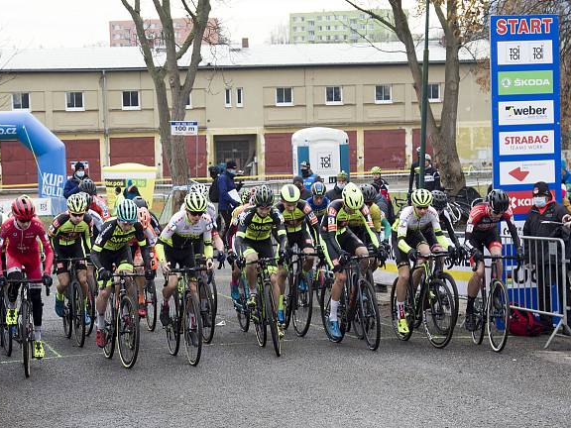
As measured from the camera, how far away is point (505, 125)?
1249cm

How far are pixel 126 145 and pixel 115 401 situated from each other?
48.2 meters

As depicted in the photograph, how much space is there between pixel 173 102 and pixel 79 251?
54.8 feet

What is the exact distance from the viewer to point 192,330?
1021cm

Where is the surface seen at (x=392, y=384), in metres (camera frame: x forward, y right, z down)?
(8.97, 1.02, 1.63)

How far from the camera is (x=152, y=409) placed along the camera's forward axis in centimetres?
826

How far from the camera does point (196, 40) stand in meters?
28.1

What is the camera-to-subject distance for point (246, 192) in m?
15.1

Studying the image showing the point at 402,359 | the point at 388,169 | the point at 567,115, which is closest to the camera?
the point at 402,359

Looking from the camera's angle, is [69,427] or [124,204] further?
[124,204]

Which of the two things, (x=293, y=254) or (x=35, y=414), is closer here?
(x=35, y=414)

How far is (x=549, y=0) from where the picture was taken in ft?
72.3

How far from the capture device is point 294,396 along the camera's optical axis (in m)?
8.58

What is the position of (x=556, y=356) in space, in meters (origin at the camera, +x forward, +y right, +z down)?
(10.35, 2.98, 1.56)

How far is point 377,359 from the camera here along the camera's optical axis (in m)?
10.3

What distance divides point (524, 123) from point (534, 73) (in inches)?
26.4

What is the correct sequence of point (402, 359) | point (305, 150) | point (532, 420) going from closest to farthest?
1. point (532, 420)
2. point (402, 359)
3. point (305, 150)

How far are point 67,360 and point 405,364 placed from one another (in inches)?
151

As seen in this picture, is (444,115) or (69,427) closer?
(69,427)

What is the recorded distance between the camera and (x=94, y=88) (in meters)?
55.2

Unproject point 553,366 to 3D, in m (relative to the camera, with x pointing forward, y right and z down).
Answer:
(9.78, 2.78, 1.58)

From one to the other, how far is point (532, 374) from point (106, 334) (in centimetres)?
471

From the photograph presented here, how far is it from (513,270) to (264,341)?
11.3 feet
